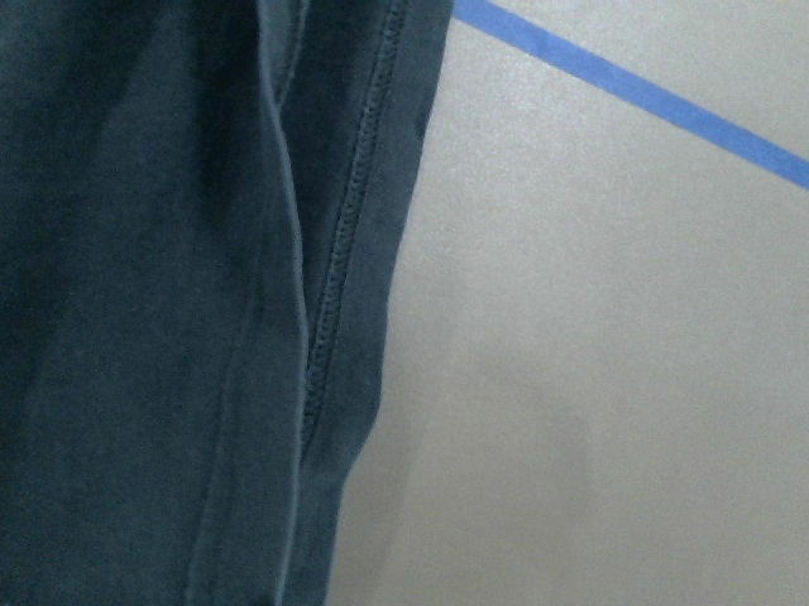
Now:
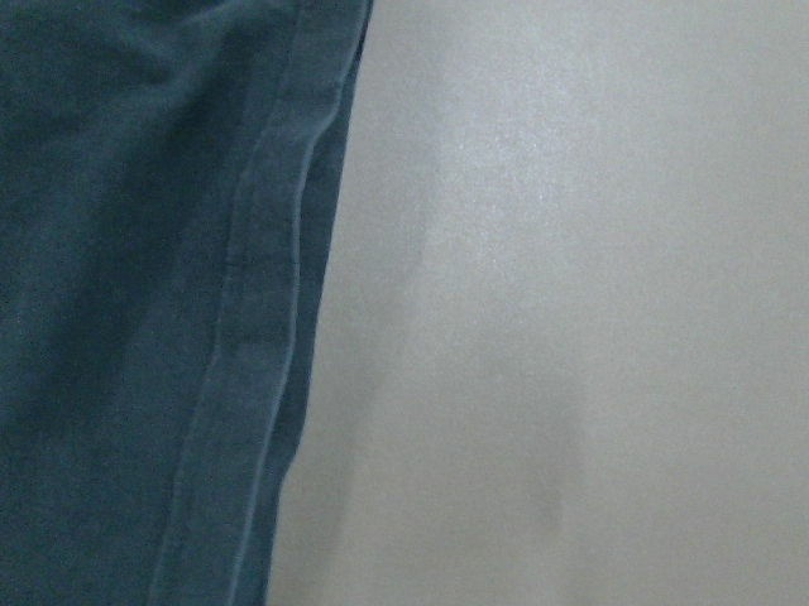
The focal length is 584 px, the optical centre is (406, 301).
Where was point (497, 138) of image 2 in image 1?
out of view
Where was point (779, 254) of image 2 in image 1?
out of view
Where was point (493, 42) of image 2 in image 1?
out of view
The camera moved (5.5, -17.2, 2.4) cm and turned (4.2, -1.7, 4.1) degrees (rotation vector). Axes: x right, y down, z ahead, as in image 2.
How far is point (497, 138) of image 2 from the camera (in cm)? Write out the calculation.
Match in image 1: out of view, so can't triangulate
Estimated depth ~ 20.2 cm
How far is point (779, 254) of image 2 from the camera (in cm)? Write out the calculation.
Match in image 1: out of view, so can't triangulate
Estimated depth ~ 21.7 cm
